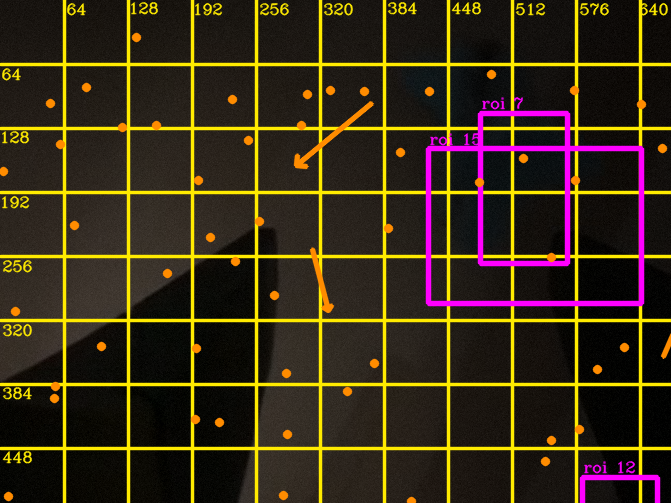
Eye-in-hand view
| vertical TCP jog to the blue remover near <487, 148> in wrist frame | 0.6 cm up. |
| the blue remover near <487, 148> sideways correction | 1.9 cm right. |
